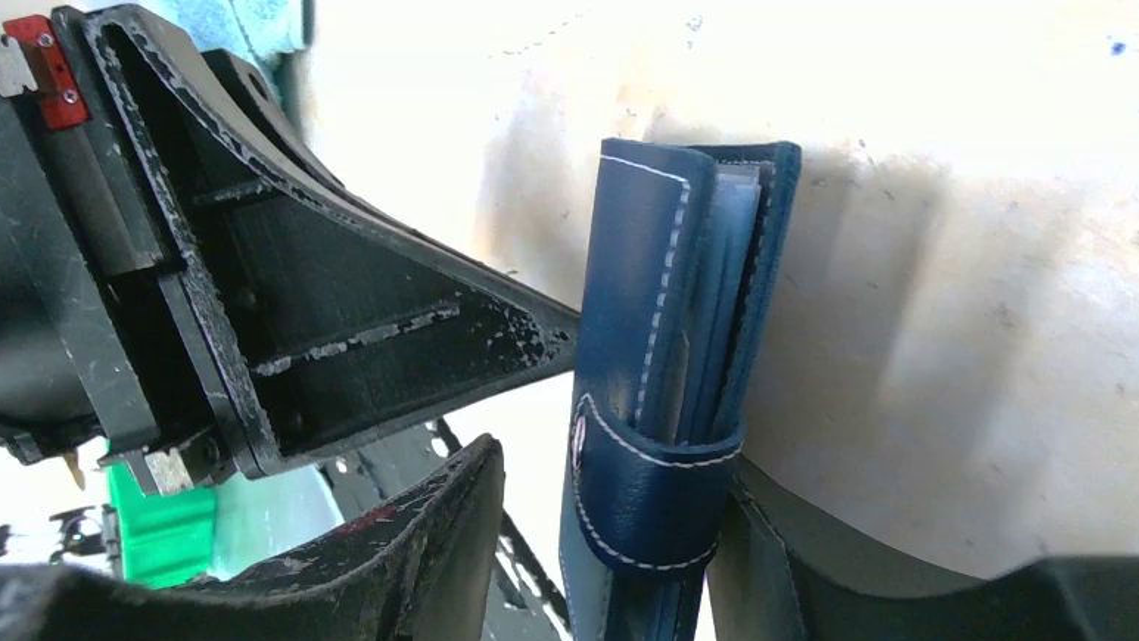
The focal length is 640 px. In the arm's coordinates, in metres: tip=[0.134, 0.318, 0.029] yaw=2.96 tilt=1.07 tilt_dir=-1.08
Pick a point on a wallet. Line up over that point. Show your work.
Wallet: at (690, 202)
Spot straight below the gripper: (666, 432)
Offset right in the picture ≈ 0.047 m
Offset up in the picture ≈ 0.049 m
Picture right, in the arm's axes = (cos(yaw), sin(yaw)) = (cos(2.96), sin(2.96)) = (-0.984, 0.181)
Picture up, in the arm's axes = (-sin(yaw), cos(yaw)) = (-0.181, -0.984)
Move = offset right × picture right + offset up × picture up = 0.047 × (-0.984, 0.181) + 0.049 × (-0.181, -0.984) = (-0.055, -0.040) m
New position = tip + move = (0.134, 0.318) + (-0.055, -0.040) = (0.079, 0.278) m
Distance to move = √((-0.055)² + (-0.040)²) = 0.068 m
Lined up already (within 0.02 m)? 0.068 ≥ 0.02, so no
